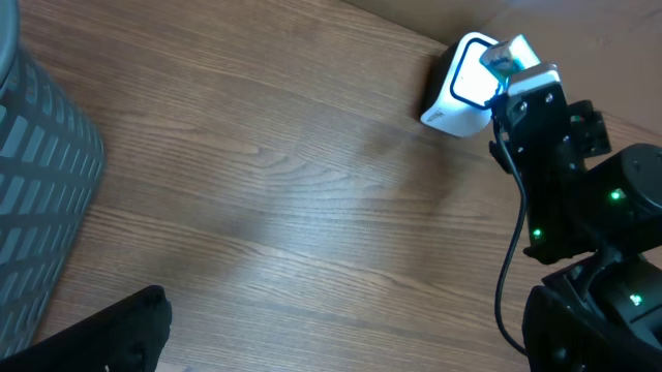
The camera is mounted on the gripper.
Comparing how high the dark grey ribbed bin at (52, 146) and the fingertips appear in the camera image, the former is higher.
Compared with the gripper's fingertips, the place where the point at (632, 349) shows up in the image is lower.
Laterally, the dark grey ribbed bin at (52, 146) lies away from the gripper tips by 20.9 cm left.
